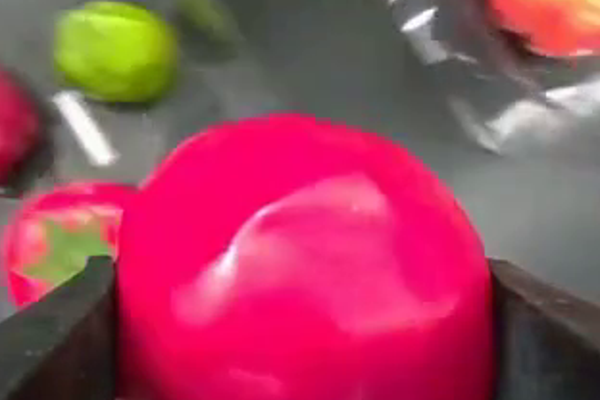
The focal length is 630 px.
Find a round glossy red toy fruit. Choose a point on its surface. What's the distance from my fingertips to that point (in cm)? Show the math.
Where the fingertips would meet: pixel (301, 286), depth ≈ 11.0 cm
Round glossy red toy fruit: pixel (300, 312), depth ≈ 8.2 cm
Ahead = object depth − fingertip depth = 8.2 − 11.0 = -2.8 cm
Right of the fingertips ≈ -0.3 cm
Down from the fingertips ≈ -0.1 cm
Straight-line distance = √(ahead² + right² + down²) = √((-2.8)² + (-0.3)² + (-0.1)²) = 2.8 cm
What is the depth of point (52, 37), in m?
0.305
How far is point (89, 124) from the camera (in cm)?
30.4
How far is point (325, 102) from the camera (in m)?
0.313
